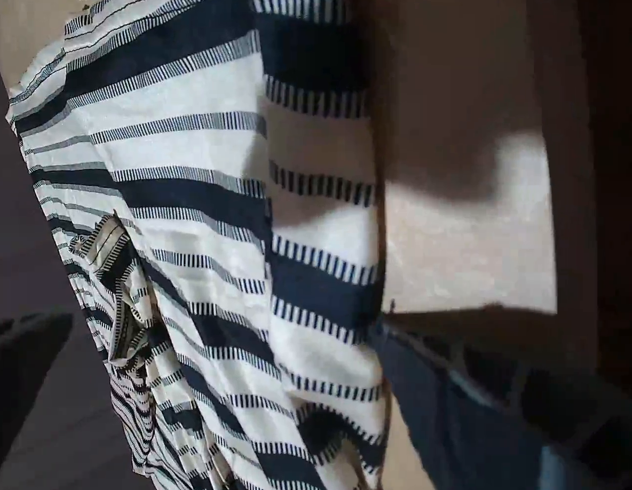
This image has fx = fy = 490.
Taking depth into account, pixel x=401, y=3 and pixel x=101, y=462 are 1.434 m apart.
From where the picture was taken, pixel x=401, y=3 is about 0.083 m away.
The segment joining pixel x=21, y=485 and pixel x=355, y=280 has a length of 1.380 m.
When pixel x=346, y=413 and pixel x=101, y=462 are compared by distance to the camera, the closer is pixel x=346, y=413.
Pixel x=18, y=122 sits 0.415 m from the camera.
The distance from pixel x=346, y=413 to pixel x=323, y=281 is 0.044 m.
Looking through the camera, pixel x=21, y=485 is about 1.103 m away.
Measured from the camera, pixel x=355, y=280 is 0.112 m away.
